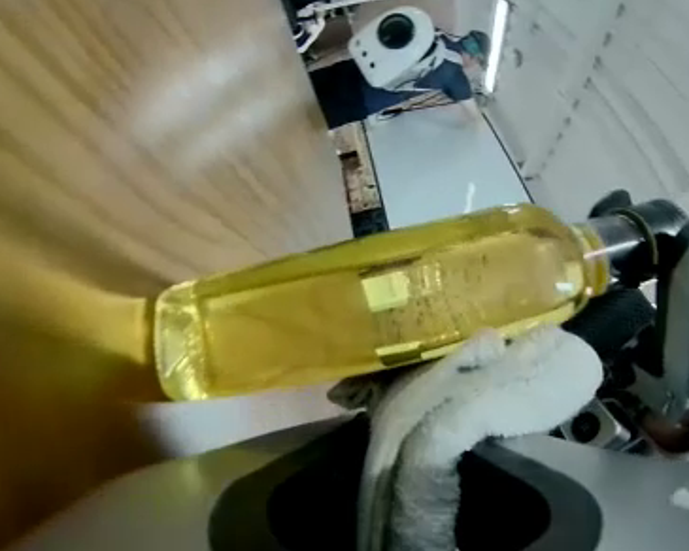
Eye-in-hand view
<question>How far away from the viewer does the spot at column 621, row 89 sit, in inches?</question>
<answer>54.2 in</answer>
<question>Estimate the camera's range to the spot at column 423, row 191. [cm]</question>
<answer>158.2 cm</answer>
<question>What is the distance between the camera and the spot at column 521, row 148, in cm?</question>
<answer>324.0 cm</answer>
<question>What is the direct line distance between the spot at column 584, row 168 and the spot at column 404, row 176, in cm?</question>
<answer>216.0 cm</answer>
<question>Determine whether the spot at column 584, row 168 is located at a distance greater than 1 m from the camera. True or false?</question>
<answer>true</answer>
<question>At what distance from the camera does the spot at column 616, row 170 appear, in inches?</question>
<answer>68.5 in</answer>
